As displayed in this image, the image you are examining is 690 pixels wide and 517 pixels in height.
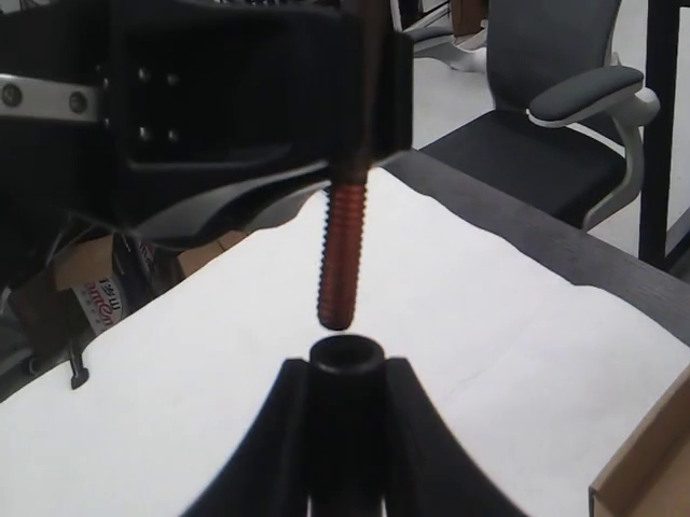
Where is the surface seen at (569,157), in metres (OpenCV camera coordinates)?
(0.445, -0.157, 1.079)

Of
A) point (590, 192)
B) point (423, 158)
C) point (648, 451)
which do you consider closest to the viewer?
point (648, 451)

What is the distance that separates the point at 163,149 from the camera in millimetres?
123

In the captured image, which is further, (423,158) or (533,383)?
(423,158)

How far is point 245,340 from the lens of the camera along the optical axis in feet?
1.677

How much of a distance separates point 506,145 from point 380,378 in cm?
114.7

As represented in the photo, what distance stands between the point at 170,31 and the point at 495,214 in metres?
0.506

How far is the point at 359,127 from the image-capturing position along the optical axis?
94 millimetres

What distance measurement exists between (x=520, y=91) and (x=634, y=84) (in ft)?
1.481

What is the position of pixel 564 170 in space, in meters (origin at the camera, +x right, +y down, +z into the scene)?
(0.423, -0.128, 1.051)

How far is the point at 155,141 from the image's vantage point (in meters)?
0.123

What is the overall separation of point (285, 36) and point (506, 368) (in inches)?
14.58

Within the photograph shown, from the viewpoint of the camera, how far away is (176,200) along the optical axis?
0.116m

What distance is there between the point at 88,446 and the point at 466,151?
959 mm

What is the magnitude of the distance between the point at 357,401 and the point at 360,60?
0.062 meters

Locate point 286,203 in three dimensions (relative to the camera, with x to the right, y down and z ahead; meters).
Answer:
(-0.018, -0.010, 0.154)

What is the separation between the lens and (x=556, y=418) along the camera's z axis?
0.374 m

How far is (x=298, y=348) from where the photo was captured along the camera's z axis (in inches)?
19.14

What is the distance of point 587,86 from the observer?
808 mm

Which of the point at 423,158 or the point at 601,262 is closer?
the point at 601,262

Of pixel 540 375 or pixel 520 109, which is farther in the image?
pixel 520 109

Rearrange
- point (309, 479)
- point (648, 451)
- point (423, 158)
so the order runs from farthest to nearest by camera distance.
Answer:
point (423, 158)
point (648, 451)
point (309, 479)

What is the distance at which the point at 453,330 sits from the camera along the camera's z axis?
460 millimetres
